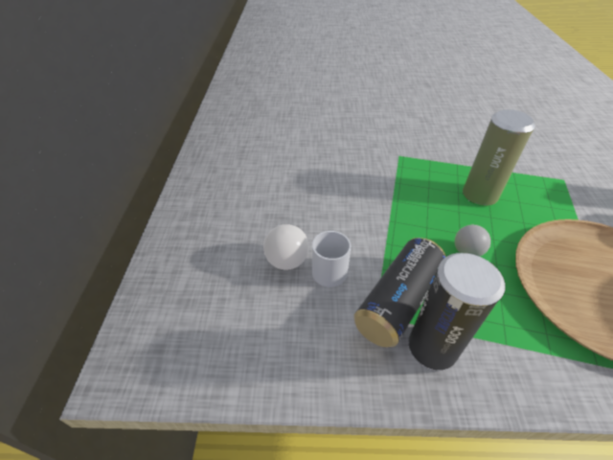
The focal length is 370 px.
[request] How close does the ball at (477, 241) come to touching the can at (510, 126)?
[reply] 77 millimeters.
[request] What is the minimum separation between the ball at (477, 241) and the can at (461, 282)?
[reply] 110 millimeters.
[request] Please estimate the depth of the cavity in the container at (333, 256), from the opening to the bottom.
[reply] 47 millimeters.
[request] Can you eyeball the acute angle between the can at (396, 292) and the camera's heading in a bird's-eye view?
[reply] 37°.
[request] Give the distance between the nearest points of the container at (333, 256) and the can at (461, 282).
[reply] 100 millimeters.
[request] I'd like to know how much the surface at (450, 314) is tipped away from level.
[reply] 90°.
